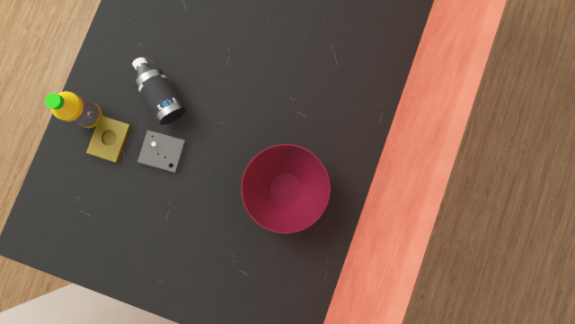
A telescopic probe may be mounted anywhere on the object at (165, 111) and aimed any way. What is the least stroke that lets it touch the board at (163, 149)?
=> 0.022 meters
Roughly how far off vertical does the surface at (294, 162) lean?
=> 40 deg
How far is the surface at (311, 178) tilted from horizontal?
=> 50 deg
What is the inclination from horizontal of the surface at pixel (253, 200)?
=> 56 deg
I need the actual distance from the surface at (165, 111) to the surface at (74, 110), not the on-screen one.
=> 0.179 meters
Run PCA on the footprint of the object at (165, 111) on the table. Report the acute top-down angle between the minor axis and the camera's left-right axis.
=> 31 deg
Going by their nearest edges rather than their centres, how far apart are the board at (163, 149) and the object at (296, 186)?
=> 0.172 meters
